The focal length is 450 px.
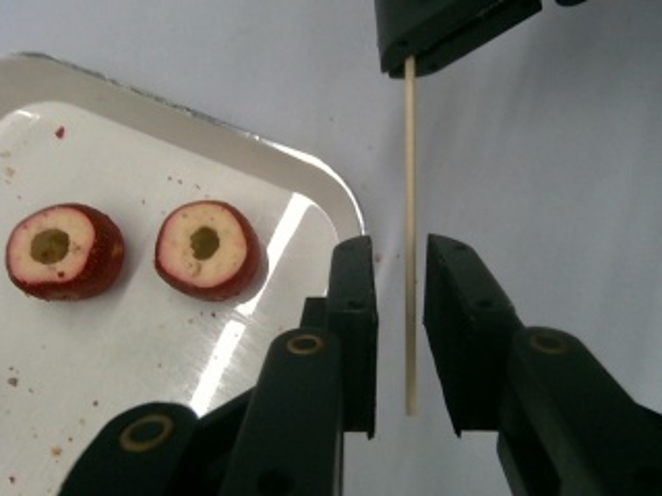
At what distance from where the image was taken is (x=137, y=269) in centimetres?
15.3

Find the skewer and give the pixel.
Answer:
(410, 207)

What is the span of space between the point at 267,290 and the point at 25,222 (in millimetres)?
74

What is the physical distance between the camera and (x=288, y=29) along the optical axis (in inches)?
7.00

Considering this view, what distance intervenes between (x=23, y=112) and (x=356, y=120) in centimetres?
12.1

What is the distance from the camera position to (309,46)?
17.6cm

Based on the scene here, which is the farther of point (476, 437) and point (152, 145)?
point (152, 145)

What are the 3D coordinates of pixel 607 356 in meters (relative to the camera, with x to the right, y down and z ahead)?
(0.093, 0.037, 0.146)

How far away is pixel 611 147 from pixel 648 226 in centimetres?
3.2

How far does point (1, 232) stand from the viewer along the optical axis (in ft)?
0.513

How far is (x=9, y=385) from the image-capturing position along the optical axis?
0.475 ft

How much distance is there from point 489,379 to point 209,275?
88mm

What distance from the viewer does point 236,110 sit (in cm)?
17.0

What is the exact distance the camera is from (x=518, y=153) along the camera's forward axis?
16.4 cm

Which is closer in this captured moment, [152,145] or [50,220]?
[50,220]

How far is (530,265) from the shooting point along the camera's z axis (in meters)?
0.154

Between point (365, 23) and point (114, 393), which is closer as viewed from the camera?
point (114, 393)

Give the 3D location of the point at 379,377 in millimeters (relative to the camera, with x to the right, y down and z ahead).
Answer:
(16, 42, 147)
